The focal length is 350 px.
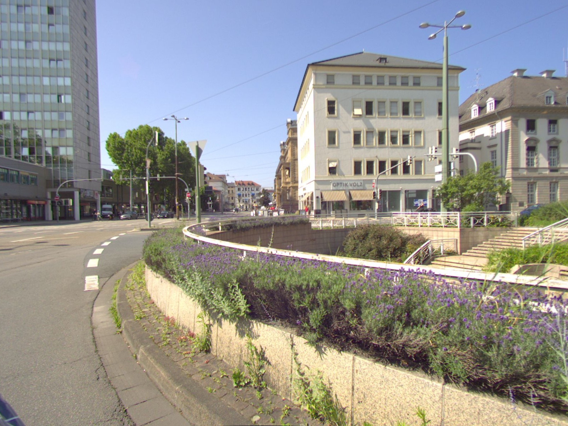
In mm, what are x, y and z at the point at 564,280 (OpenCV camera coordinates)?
(11971, 2798, 15851)

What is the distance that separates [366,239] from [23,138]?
5903cm

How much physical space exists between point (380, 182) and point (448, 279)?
28786 millimetres

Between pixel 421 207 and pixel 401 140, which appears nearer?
pixel 421 207

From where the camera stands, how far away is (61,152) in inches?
2204

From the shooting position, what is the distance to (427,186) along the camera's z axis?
153ft

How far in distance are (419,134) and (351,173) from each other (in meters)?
10.4

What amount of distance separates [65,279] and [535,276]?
60.2 ft

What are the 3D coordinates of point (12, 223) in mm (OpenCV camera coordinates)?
(-38103, 1387, 47751)

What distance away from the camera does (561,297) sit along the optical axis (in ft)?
52.5

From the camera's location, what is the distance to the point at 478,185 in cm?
2103

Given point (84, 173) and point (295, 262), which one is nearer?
point (295, 262)

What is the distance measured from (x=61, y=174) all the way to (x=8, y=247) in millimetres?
49361

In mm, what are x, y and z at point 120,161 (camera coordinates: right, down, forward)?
(-36500, -11157, 77356)

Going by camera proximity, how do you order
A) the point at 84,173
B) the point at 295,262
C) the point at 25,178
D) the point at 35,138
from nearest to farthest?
1. the point at 295,262
2. the point at 25,178
3. the point at 35,138
4. the point at 84,173

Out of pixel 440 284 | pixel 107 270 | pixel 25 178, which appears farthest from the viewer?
pixel 25 178

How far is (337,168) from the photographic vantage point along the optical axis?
4465 cm

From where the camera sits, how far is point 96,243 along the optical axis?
15.9 metres

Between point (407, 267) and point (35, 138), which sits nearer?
point (407, 267)

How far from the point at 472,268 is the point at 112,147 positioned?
251 ft

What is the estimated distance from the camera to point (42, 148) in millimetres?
55109

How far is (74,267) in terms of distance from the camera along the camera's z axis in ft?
29.9

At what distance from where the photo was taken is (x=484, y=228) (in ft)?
69.4
